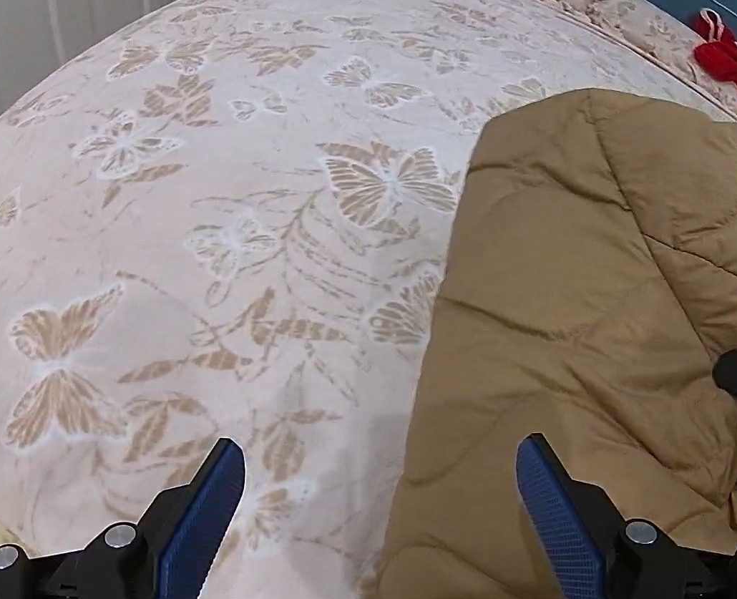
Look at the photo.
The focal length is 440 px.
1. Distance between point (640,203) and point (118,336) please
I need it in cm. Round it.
Approximately 32 cm
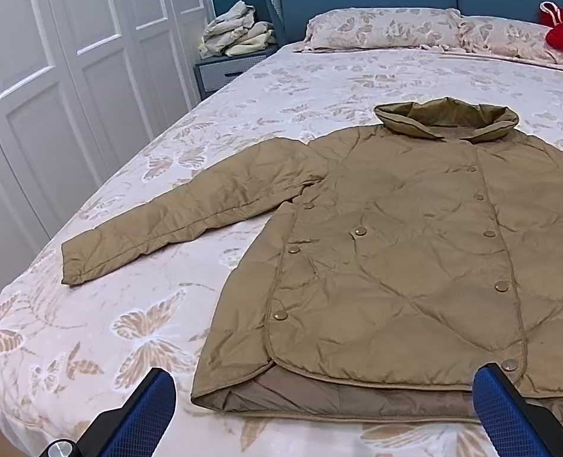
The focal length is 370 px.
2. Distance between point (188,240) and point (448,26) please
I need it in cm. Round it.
Approximately 138 cm
